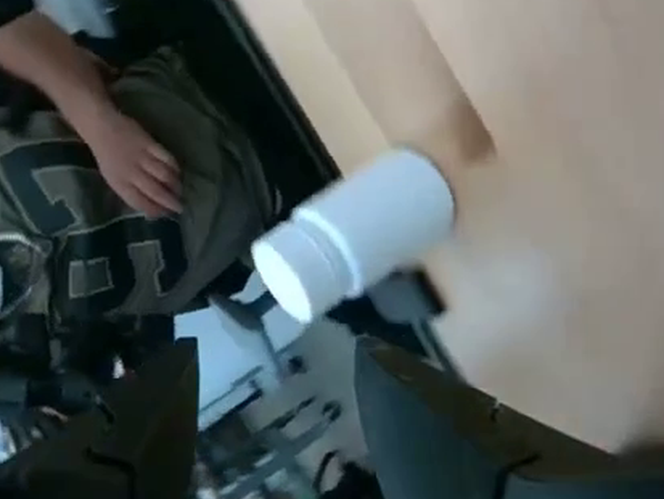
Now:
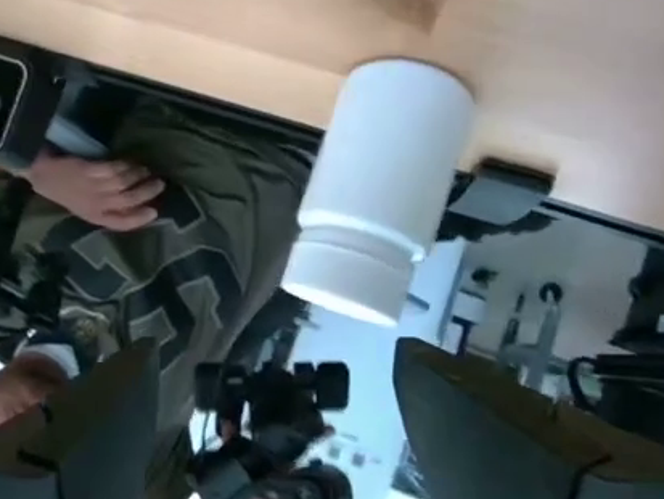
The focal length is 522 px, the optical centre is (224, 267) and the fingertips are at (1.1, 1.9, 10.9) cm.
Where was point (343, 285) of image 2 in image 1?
[301, 269]
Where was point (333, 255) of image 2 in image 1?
[308, 245]
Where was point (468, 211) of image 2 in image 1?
[376, 296]
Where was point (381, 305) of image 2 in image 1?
[315, 303]
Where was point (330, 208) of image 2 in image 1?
[328, 216]
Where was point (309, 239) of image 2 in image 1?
[299, 224]
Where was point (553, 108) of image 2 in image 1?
[486, 268]
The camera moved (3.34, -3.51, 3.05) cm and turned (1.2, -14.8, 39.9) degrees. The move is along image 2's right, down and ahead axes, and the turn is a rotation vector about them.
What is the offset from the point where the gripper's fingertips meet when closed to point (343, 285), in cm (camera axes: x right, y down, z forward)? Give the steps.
In image 1: (301, 269)
Lens distortion: small
With the camera's turn undone = (301, 269) rotated by (-1.2, 14.8, -39.9) degrees = (421, 179)
Parallax in y = 179 - 285 = -106 px
Pixels from centre = 179 - 267 = -88 px
Depth = (focal length * move down - pixels from centre * move ahead) / parallax = (522 * (-3.51) - (-88) * 3.05) / (-106) = (-1832.22 - (-268.4)) / (-106) = -1563.82 / (-106) = 14.8 cm
Right of the camera = (x - centre x) * depth / focal length = (343 - 224) * 14.8 / 522 = 3.4 cm
Down from the camera = (y - centre y) * depth / focal length = (285 - 267) * 14.8 / 522 = 0.5 cm
Offset = (right, down, depth) - fingertips = (3.4, 0.5, 14.8) - (1.1, 1.9, 10.9) = (2.3, -1.4, 3.9) cm
Would the fingertips close on that exact spot? no
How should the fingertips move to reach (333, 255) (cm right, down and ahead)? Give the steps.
In image 1: (308, 245)
Lens distortion: small
With the camera's turn undone = (308, 245) rotated by (-1.2, 14.8, -39.9) degrees = (410, 155)
Parallax in y = 155 - 255 = -100 px
Pixels from centre = 155 - 267 = -112 px
Depth = (focal length * move down - pixels from centre * move ahead) / parallax = (522 * (-3.51) - (-112) * 3.05) / (-100) = (-1832.22 - (-341.6)) / (-100) = -1490.62 / (-100) = 14.9 cm
Right of the camera = (x - centre x) * depth / focal length = (333 - 224) * 14.9 / 522 = 3.1 cm
Down from the camera = (y - centre y) * depth / focal length = (255 - 267) * 14.9 / 522 = -0.3 cm
Offset = (right, down, depth) - fingertips = (3.1, -0.3, 14.9) - (1.1, 1.9, 10.9) = (2.0, -2.2, 4.0) cm
Would the fingertips close on that exact spot? no
